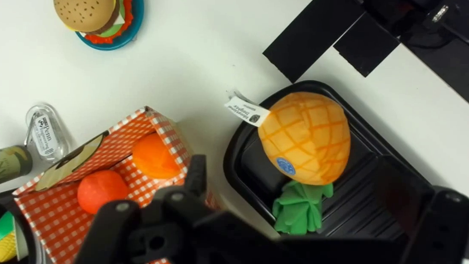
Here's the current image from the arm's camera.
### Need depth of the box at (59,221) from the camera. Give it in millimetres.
348

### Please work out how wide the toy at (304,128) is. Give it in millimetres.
83

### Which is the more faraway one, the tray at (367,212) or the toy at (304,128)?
tray

